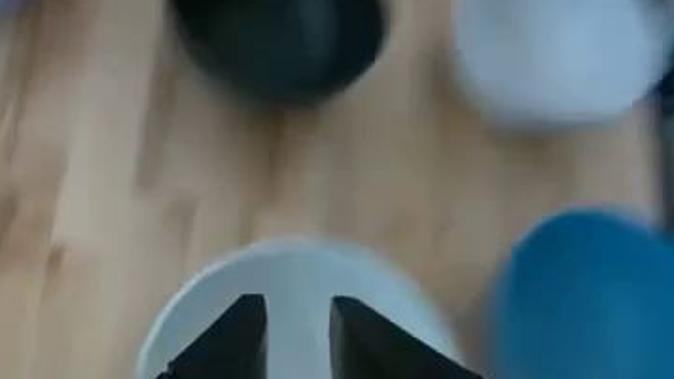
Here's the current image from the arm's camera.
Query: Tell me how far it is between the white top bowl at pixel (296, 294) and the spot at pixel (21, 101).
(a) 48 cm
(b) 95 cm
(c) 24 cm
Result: c
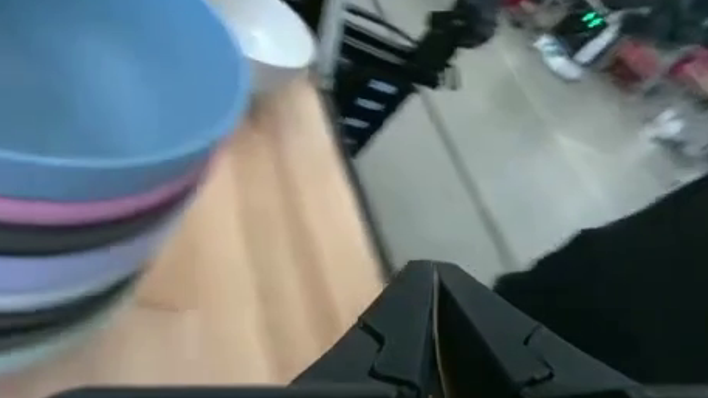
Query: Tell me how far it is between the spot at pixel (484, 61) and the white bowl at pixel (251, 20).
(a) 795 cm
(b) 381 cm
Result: b
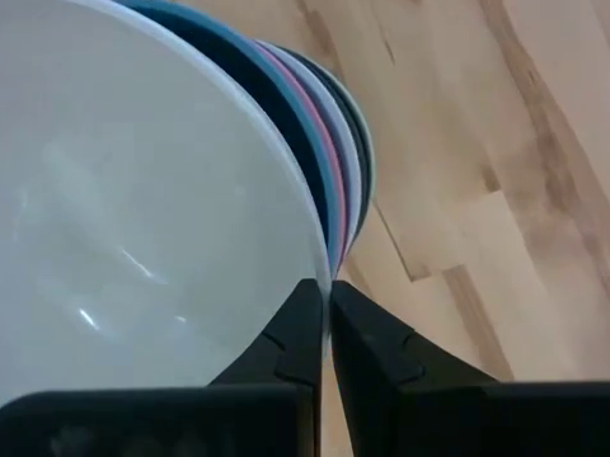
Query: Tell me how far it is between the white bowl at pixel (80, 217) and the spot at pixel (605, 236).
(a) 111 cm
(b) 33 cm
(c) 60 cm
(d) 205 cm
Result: b
